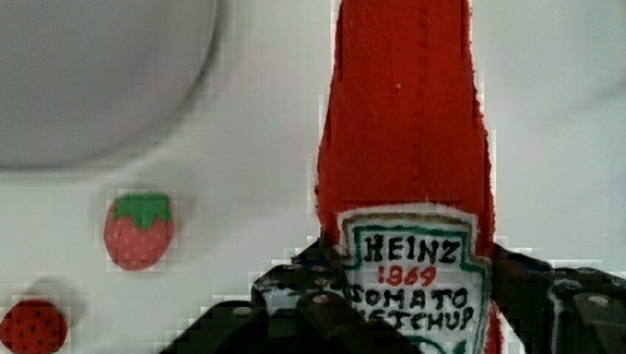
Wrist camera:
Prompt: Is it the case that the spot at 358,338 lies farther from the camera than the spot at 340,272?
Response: no

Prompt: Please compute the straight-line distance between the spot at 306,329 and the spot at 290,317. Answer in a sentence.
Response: The spot at 306,329 and the spot at 290,317 are 0.8 centimeters apart.

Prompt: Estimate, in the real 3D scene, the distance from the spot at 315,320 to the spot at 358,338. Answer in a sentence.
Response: distance from the spot at 315,320 to the spot at 358,338 is roughly 1.7 centimeters

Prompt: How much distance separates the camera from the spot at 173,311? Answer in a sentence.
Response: From where the picture was taken, the spot at 173,311 is about 30.5 centimeters away.

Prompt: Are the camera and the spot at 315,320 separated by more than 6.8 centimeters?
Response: yes

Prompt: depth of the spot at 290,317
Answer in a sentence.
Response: The z-distance from the camera to the spot at 290,317 is 10.9 centimeters.

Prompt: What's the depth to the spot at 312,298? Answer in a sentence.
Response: In camera coordinates, the spot at 312,298 has a depth of 10.9 centimeters.

